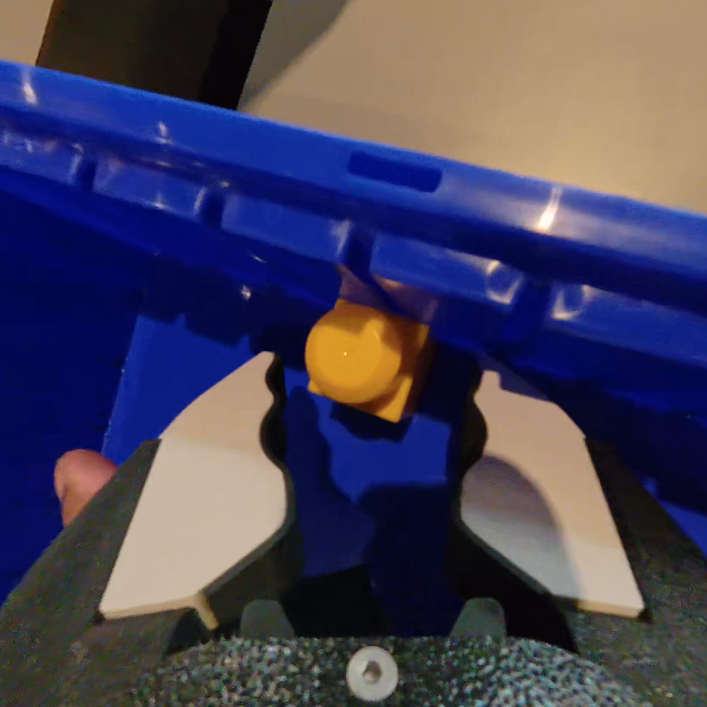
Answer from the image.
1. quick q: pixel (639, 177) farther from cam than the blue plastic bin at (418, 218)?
yes
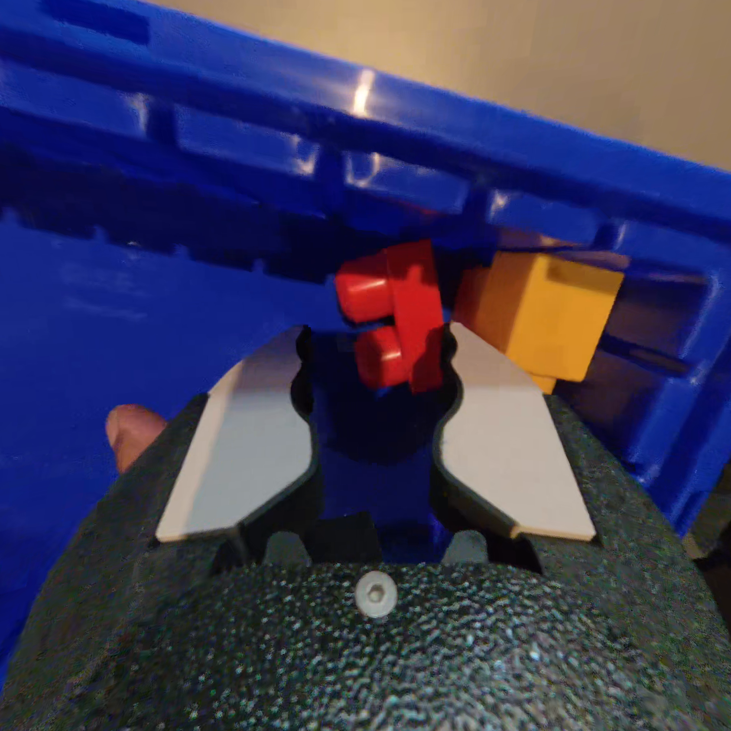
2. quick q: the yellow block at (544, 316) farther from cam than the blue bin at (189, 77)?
yes
